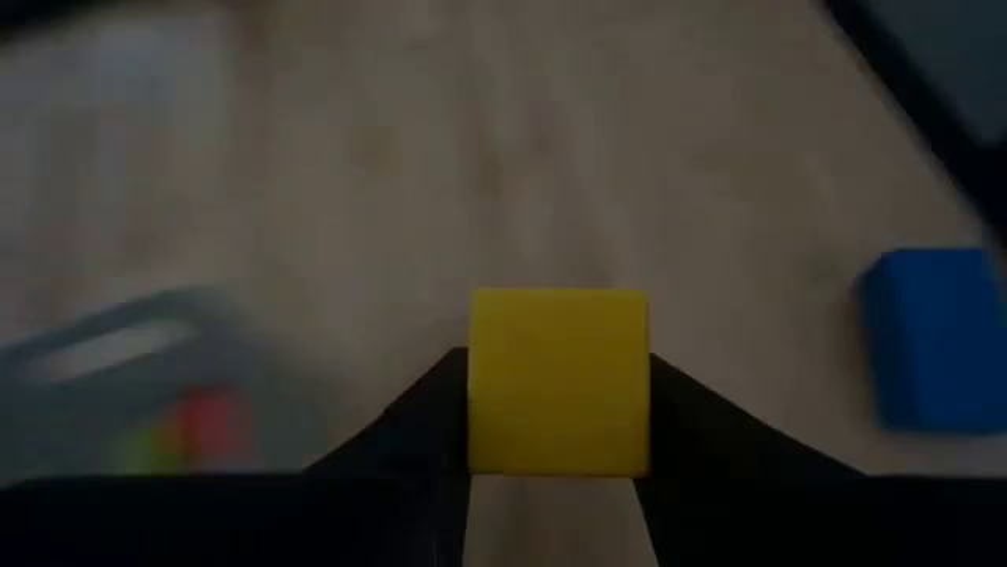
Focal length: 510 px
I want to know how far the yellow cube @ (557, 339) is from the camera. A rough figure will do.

Around 8 centimeters.

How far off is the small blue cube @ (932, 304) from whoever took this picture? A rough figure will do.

Around 17 centimeters.

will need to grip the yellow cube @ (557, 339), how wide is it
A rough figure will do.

Around 3 centimeters.

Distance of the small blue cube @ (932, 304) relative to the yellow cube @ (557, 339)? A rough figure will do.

Around 16 centimeters.

